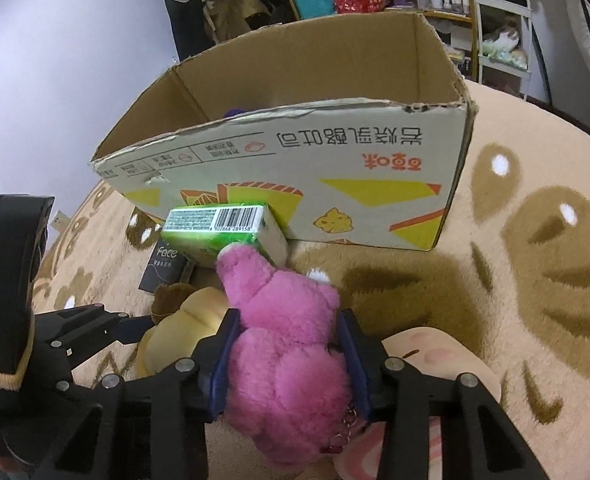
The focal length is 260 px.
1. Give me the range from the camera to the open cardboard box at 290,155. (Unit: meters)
0.107 m
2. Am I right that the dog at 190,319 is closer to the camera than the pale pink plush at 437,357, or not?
no
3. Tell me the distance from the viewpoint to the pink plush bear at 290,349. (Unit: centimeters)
9.8 cm
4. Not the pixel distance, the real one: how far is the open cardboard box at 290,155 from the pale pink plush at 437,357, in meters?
0.104 m
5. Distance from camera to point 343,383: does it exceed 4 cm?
yes
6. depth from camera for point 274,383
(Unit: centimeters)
8.4 cm
